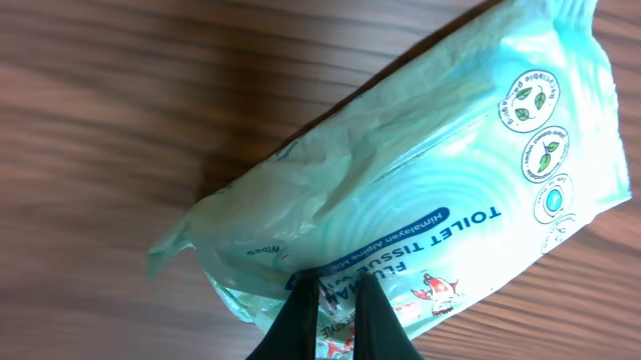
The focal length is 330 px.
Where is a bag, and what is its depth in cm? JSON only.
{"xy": [439, 184], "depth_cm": 9.1}
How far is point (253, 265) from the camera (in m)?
0.10
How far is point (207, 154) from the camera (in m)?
0.10
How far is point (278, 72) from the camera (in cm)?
9.2
